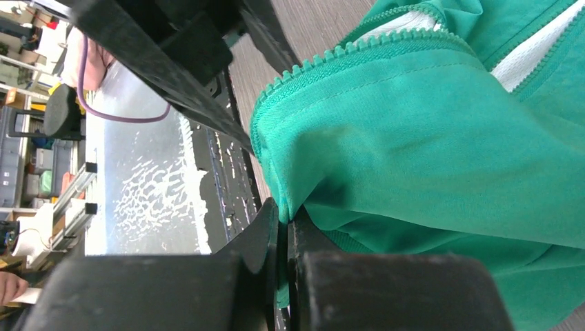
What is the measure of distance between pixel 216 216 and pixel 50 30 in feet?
4.225

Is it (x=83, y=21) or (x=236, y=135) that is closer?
(x=83, y=21)

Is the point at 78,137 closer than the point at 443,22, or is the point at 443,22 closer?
the point at 443,22

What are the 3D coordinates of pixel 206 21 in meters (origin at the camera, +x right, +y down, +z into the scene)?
(-0.053, -0.096, 0.192)

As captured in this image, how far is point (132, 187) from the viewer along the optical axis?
2.032 ft

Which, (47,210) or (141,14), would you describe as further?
(47,210)

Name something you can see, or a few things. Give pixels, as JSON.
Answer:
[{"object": "zipper teeth", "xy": [331, 56]}]

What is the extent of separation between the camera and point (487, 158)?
0.123 m

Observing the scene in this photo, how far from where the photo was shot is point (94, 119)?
846 millimetres

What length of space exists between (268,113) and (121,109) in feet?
2.468

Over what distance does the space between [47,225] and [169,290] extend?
108.5 cm

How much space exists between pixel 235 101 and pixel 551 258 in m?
0.409

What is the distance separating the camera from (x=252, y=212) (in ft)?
1.292

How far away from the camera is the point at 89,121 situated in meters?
0.877

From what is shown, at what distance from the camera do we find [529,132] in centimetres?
12.6

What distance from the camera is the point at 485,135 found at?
0.395 feet

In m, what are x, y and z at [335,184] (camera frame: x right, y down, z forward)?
(0.020, 0.006, 0.126)

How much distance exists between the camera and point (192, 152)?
0.498 meters
